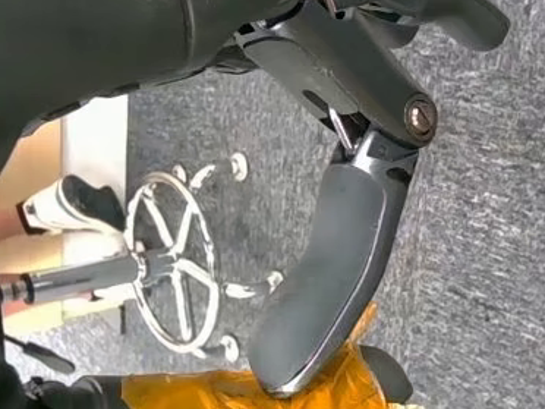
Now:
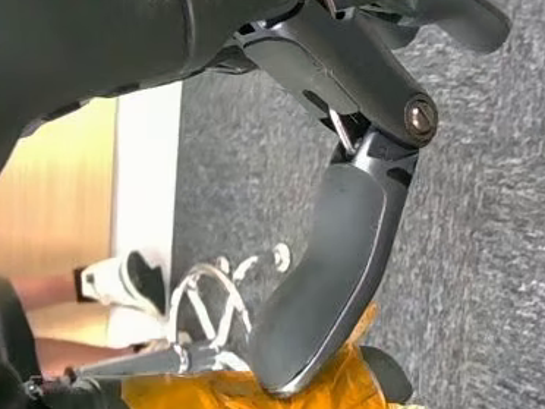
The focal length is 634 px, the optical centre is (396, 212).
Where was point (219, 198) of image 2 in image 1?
[173, 106]
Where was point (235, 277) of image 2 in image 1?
[192, 186]
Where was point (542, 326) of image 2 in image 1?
[493, 236]
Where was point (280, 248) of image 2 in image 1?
[237, 157]
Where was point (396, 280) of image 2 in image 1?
hidden
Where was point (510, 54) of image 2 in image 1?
out of view
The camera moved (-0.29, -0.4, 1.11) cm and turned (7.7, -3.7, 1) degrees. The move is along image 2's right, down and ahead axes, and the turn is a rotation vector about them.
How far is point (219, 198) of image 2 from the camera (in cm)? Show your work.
Same point in image 1: (173, 106)
Lens distortion: small
Without the rotation = (173, 106) rotated by (-7.7, 3.7, -1) degrees = (220, 197)
Disparity in x = 220 - 219 = 1 px, too small to triangulate
Depth by eye ≈ 119.7 cm
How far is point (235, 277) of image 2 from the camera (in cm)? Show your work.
Same point in image 1: (192, 186)
Lens distortion: small
Without the rotation = (192, 186) rotated by (-7.7, 3.7, -1) degrees = (236, 274)
Disparity in y = 274 - 277 = -3 px, too small to triangulate
Depth by eye ≈ 110.4 cm
